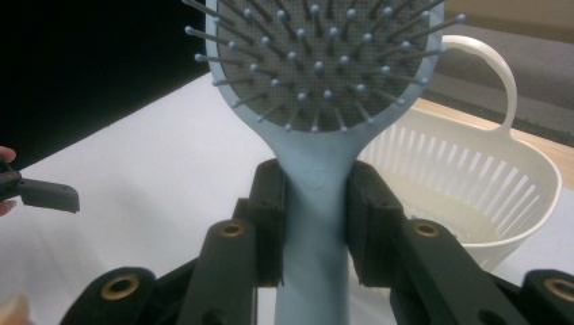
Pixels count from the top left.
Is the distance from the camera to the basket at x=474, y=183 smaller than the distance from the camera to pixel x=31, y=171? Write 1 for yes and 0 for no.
1
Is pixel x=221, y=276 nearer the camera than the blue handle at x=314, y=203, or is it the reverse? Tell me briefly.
Should be pixel x=221, y=276.
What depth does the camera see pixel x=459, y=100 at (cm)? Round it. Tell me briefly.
159 cm or so.
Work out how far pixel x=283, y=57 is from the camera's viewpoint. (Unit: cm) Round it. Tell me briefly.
It's 8 cm away.
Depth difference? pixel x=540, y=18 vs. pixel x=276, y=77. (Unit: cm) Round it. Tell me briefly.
Close to 119 cm.
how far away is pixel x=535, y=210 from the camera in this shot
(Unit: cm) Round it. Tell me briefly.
About 18 cm from the camera.
